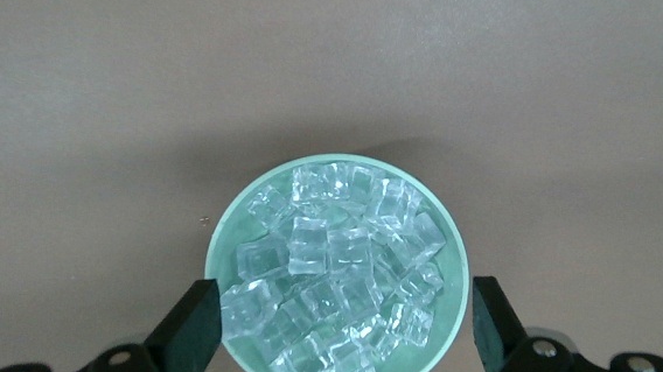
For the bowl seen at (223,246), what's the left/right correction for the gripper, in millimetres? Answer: left: 68
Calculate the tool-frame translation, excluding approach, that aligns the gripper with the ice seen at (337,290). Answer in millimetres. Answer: left: 10, down: 43
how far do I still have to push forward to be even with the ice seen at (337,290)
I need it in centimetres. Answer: 8.3
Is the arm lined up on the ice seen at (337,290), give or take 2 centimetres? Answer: No
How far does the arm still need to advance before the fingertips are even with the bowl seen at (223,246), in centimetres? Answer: 7.1
